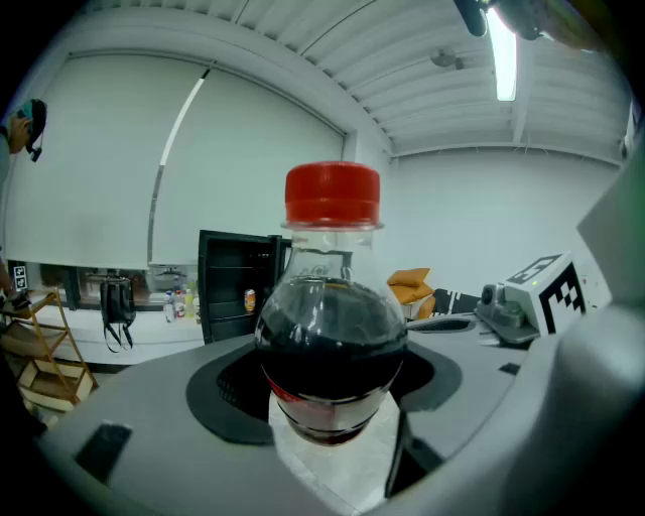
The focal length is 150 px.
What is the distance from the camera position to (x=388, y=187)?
2205 millimetres

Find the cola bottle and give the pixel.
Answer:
(333, 333)

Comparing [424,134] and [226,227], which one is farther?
[424,134]

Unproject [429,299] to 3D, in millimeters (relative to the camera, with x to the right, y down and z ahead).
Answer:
(1312, 525, 1635)

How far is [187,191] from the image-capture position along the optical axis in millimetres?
822

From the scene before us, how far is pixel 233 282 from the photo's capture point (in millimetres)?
907

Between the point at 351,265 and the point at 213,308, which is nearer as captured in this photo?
the point at 351,265

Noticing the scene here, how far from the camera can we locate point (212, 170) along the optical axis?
905 mm

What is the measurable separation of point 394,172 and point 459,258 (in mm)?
1637

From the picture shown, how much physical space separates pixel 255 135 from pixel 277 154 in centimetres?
26.6

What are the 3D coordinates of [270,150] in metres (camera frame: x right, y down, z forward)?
(-0.486, -0.975, 1.175)

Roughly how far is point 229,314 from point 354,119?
2.366 meters

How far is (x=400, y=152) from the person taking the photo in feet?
6.511

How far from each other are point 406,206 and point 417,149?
0.913m

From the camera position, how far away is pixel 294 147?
132.2 cm

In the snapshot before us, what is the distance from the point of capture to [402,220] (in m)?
2.128

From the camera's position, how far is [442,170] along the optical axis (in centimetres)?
169.5

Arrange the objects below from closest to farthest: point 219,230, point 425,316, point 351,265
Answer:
1. point 351,265
2. point 219,230
3. point 425,316
